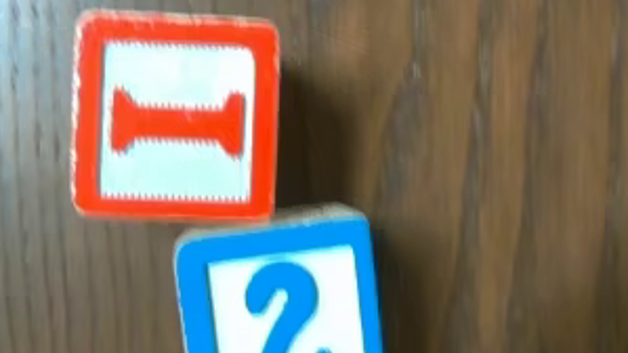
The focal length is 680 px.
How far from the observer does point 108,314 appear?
0.424 ft

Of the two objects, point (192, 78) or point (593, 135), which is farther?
point (593, 135)

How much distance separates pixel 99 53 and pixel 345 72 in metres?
0.05

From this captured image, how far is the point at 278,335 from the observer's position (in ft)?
0.33

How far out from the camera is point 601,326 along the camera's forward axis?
0.14 metres

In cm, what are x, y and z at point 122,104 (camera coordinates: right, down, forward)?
(-2.8, -1.0, 9.9)

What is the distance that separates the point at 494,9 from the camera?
13.6 cm

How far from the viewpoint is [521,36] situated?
0.14 meters

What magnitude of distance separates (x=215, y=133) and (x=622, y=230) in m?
0.09

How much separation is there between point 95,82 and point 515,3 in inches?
3.27

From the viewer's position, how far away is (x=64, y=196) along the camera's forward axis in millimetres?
128

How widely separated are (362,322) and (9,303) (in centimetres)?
7.0

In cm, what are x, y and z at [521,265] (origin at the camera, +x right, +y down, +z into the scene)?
(4.2, 1.8, 13.7)

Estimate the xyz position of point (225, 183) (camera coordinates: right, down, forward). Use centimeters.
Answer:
(-1.3, 0.1, 10.1)

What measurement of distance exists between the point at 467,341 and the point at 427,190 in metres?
0.03

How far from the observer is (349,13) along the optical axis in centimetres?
13.3

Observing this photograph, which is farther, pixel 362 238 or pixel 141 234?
pixel 141 234

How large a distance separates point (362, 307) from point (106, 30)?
56mm

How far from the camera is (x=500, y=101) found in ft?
0.45

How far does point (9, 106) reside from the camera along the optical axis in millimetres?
127
